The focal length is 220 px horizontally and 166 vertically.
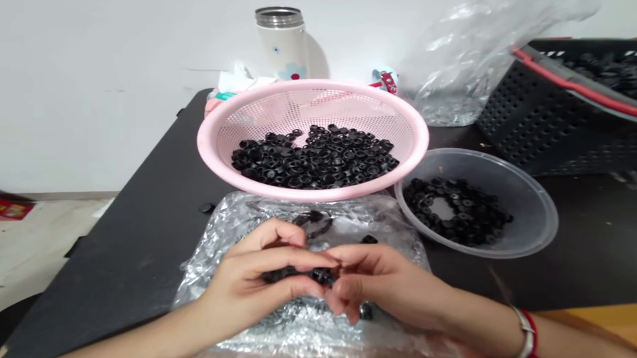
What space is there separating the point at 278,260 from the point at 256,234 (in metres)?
0.037

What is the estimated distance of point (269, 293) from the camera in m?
0.175

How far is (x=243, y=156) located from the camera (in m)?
0.326

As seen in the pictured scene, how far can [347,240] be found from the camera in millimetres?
280

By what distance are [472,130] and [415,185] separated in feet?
0.819

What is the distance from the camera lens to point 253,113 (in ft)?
1.347

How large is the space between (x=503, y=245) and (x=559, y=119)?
0.735ft

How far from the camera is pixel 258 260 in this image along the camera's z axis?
0.582 ft

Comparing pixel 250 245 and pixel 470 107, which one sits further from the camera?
pixel 470 107

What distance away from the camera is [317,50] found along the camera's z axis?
0.415 metres

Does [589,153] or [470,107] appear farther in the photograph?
[470,107]

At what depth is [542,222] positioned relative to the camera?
0.213 metres

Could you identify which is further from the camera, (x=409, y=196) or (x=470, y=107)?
(x=470, y=107)

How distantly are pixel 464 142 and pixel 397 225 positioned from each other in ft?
0.862

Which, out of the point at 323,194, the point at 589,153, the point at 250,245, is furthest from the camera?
the point at 589,153

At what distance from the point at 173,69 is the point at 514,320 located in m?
1.246

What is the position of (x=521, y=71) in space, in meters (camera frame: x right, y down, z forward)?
(0.300, -0.211, 0.281)

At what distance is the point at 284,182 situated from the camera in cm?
28.7

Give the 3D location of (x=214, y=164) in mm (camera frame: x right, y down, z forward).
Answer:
(-108, -22, 255)

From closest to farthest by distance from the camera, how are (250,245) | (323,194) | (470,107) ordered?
(250,245) → (323,194) → (470,107)

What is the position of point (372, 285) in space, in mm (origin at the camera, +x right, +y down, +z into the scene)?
(42, 107, 175)

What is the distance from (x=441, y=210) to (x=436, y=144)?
0.171m

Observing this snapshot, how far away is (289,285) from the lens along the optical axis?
0.176m
